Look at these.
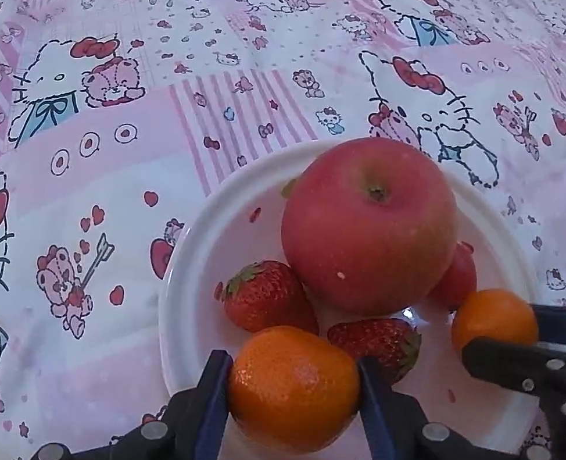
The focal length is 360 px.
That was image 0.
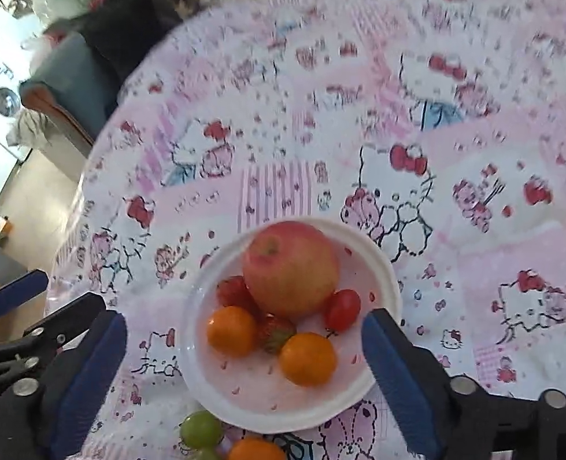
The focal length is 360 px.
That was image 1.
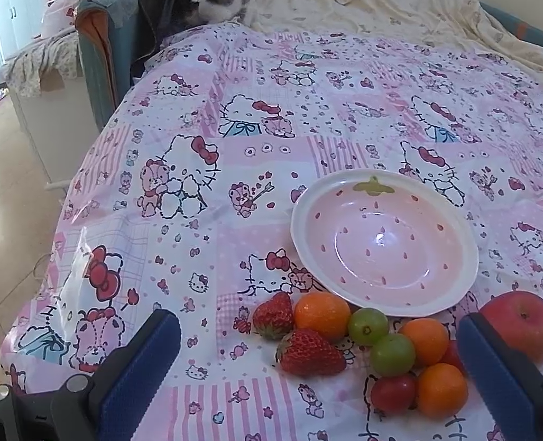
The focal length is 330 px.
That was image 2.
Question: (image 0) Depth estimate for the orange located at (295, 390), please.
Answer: 9.5 centimetres

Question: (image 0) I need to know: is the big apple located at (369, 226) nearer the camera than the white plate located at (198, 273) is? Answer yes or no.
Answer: yes

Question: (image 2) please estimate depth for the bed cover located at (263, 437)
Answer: 16.8 centimetres

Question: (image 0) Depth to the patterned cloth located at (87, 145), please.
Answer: 19.2 centimetres

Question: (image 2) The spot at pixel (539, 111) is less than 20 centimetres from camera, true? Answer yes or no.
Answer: no

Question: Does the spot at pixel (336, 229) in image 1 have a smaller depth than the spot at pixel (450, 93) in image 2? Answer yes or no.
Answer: yes

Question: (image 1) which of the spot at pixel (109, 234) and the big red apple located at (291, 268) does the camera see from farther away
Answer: the spot at pixel (109, 234)

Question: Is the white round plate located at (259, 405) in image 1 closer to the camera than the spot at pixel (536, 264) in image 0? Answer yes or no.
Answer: no

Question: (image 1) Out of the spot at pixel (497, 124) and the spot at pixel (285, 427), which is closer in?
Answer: the spot at pixel (285, 427)

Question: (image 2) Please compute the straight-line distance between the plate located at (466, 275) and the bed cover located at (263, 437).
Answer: 24.0 centimetres

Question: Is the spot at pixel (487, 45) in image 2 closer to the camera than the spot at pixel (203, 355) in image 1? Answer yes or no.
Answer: no

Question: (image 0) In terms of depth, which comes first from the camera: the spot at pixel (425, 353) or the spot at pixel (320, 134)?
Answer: the spot at pixel (425, 353)

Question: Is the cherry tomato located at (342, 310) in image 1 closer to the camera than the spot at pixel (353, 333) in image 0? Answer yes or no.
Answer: no

